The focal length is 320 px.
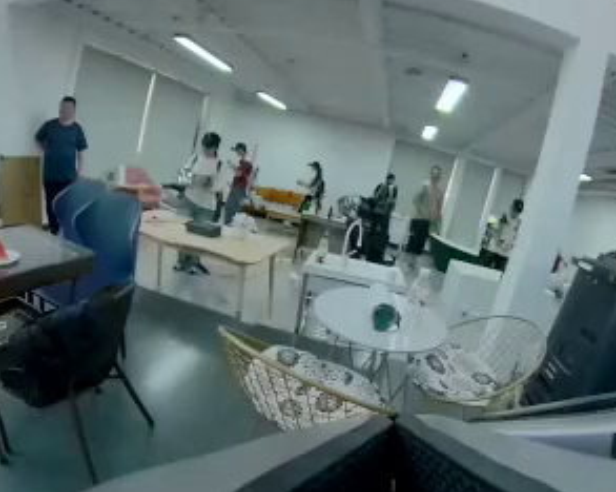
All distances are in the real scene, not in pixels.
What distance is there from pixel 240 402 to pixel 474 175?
494.3 cm

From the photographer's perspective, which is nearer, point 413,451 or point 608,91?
point 413,451

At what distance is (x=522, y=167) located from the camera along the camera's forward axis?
4397 millimetres

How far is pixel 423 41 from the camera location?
9.065 ft

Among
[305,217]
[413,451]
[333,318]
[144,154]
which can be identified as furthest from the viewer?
[144,154]

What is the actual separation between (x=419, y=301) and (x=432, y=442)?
0.914 metres

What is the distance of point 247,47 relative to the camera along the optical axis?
4311 millimetres

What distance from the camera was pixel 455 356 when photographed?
119.3cm

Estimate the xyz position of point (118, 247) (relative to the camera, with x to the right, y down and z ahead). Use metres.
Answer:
(-0.918, 0.001, 1.513)

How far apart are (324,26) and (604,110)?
3.090 meters

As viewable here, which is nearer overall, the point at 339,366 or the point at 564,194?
the point at 339,366

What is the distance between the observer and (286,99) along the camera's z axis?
539.4 centimetres

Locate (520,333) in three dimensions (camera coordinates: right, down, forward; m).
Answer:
(1.418, 0.607, 1.785)

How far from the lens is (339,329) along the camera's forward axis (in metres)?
0.966

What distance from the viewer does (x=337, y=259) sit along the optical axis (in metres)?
2.314

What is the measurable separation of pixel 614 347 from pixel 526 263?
80.2 centimetres

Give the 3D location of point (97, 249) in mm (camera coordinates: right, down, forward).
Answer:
(-1057, 10, 1542)

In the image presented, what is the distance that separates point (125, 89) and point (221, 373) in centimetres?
518.9

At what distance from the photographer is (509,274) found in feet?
5.919

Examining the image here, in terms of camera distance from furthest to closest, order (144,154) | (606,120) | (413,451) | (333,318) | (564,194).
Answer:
(144,154), (606,120), (564,194), (333,318), (413,451)

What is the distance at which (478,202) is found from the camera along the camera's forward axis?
482.5 cm

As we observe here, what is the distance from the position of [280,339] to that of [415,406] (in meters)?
0.996
